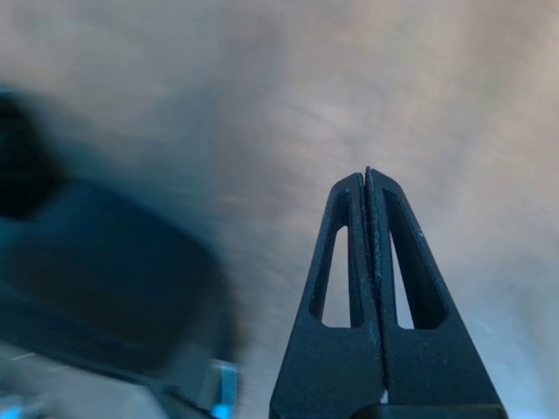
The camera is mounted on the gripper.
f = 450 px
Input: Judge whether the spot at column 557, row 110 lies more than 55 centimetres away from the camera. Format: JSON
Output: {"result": false}
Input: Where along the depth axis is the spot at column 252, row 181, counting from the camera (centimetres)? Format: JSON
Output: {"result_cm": 47.9}
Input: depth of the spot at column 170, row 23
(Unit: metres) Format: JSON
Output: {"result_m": 0.373}
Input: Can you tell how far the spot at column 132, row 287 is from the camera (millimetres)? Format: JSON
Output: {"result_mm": 409}
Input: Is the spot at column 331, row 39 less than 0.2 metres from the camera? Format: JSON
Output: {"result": false}
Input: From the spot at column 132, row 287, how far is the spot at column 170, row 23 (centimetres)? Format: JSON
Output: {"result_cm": 22.7}
